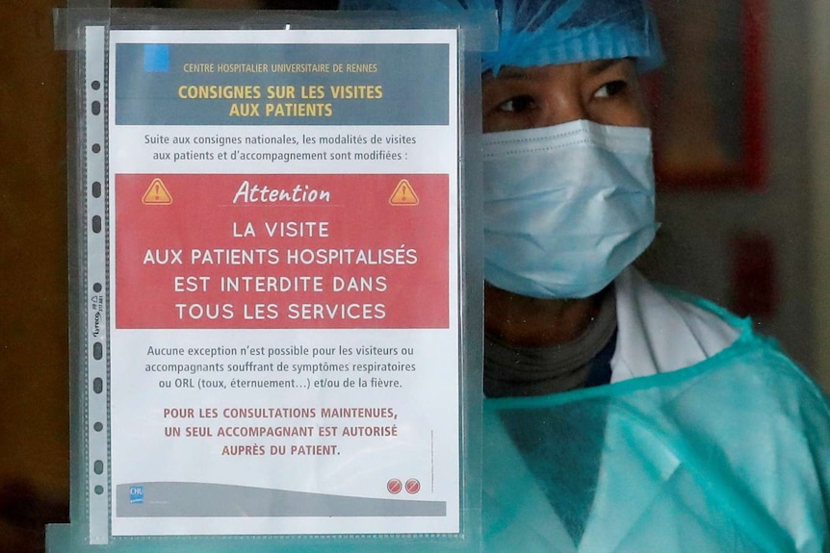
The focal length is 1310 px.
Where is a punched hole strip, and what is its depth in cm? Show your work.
Location: (95, 288)
Opposite edges: (95, 30), (99, 541)
Size in pixels = √((99 − 95)² + (541 − 30)²) = 511 px
True size ≈ 30.8 cm
Depth = focal length × true size ÷ size in pixels = 1310 × 30.8 ÷ 511 = 79.0 cm
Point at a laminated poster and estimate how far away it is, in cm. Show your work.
Location: (284, 284)
Opposite edges: (284, 30), (284, 534)
Size in pixels = 534 − 30 = 504 px
True size ≈ 30.2 cm
Depth = focal length × true size ÷ size in pixels = 1310 × 30.2 ÷ 504 = 78.5 cm
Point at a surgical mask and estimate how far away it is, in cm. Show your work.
Location: (566, 207)
Opposite edges: (495, 286), (639, 128)
Size in pixels = √((639 − 495)² + (286 − 128)²) = 214 px
True size ≈ 13.4 cm
Depth = focal length × true size ÷ size in pixels = 1310 × 13.4 ÷ 214 = 82.0 cm
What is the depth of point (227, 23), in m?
0.789
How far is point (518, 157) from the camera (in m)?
0.813
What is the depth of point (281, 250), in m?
0.784
